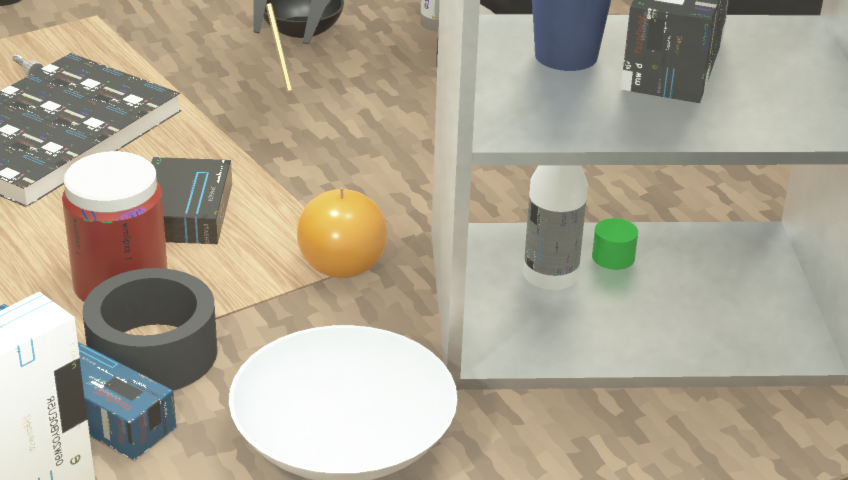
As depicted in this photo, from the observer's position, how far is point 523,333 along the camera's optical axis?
1.278 m

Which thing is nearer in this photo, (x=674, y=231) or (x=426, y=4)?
(x=674, y=231)

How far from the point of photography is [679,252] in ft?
4.532

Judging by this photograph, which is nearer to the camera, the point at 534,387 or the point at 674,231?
the point at 534,387

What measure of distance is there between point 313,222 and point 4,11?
642 mm

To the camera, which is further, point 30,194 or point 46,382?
point 30,194

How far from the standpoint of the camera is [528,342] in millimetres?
1268

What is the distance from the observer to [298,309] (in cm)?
131.5

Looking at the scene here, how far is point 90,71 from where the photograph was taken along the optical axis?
1.603 metres

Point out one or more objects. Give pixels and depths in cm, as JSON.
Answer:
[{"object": "bottle", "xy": [555, 226], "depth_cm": 129.2}, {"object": "bolt", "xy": [27, 65], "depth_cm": 162.1}]

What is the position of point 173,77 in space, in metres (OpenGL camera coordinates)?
(-0.267, 0.173, -1.646)

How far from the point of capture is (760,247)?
4.565ft

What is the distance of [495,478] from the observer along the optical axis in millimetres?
1150

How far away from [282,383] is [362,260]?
0.157 meters

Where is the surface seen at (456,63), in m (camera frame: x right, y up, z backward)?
(0.023, 0.126, -1.106)

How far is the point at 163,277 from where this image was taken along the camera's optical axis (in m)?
1.262

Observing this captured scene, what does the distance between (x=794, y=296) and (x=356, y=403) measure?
39.9 centimetres

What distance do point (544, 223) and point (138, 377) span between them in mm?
360
